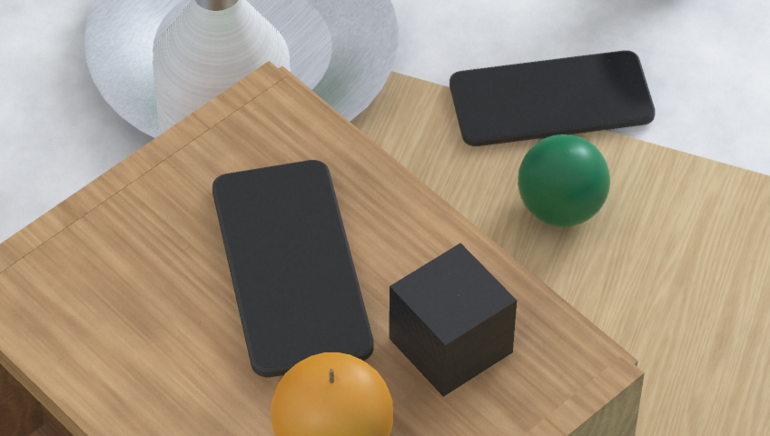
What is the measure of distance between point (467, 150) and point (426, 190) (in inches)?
15.95

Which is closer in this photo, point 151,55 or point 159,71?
point 159,71

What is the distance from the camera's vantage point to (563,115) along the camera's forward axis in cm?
192.1

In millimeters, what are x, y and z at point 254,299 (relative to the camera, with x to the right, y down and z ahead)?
(-73, 46, 1448)

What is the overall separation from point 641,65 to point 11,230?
49.0 cm

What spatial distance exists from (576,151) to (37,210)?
1.292 ft

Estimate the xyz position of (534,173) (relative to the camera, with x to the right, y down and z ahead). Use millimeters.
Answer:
(106, -31, 1826)

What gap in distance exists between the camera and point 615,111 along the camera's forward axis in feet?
6.312

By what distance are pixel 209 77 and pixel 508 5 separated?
17.41 inches

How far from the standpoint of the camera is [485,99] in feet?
6.332

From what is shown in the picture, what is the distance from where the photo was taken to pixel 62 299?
145.8 centimetres

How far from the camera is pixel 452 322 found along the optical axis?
138.9cm

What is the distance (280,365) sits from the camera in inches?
55.93

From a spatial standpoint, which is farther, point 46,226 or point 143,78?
point 143,78

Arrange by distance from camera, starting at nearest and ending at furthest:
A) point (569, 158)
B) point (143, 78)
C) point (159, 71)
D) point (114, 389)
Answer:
point (114, 389) → point (159, 71) → point (569, 158) → point (143, 78)

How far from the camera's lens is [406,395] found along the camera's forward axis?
1.419m

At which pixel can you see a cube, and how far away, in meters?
(451, 319), 1.390 meters

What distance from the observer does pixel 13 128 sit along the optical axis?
6.304ft
